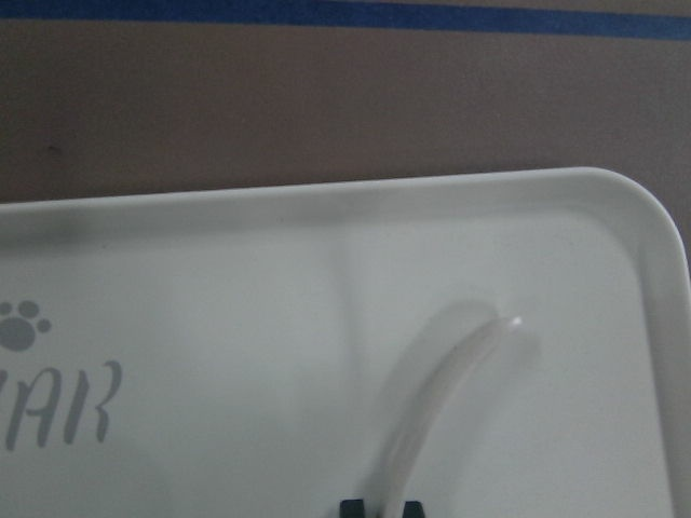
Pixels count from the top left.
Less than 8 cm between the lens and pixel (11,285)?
No
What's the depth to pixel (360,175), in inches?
6.8
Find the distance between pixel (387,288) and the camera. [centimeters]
16.7
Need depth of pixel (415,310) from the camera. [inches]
6.6
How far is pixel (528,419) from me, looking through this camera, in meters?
0.167
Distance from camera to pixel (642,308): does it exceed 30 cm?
No
